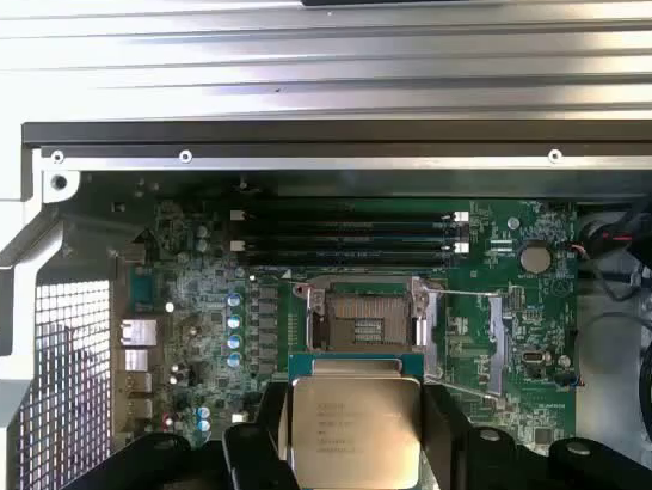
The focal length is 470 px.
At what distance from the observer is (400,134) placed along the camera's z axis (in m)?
0.174

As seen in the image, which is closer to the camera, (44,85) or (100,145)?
(100,145)

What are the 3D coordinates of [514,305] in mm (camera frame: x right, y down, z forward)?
(128, 41, 321)

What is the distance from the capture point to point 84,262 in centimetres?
23.5

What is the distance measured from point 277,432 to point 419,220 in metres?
0.236

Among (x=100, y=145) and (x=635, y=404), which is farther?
(x=635, y=404)

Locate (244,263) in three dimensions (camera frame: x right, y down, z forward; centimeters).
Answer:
(-5.6, 1.3, 32.2)

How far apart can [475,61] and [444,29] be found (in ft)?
0.108

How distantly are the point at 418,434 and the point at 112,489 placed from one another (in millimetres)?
83

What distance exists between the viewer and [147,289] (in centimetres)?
32.2

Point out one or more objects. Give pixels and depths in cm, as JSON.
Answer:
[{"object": "chip", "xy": [355, 440], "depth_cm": 13.1}, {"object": "cover", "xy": [496, 344], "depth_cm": 32.1}, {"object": "long black sticks", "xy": [346, 245], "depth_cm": 32.4}]

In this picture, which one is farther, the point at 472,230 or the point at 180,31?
the point at 180,31

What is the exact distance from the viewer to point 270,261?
32.4cm

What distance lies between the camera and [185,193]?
30.7cm

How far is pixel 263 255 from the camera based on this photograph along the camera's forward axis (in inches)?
12.74

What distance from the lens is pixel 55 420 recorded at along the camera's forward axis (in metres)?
0.216

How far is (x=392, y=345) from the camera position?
31.4 cm

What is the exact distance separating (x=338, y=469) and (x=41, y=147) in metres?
0.159
